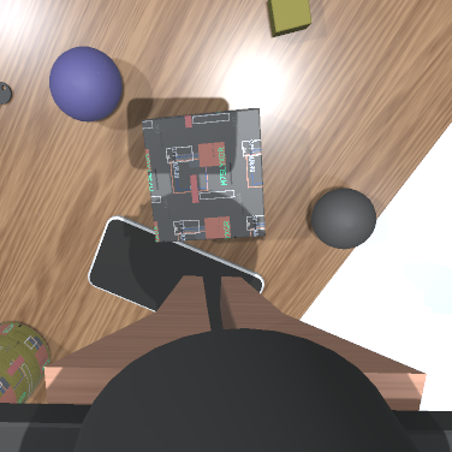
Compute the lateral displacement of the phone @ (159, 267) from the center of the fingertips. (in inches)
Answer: 1.3 to the left
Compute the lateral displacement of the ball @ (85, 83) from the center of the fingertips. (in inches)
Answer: 3.2 to the left
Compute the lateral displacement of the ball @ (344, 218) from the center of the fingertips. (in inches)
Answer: 4.5 to the right
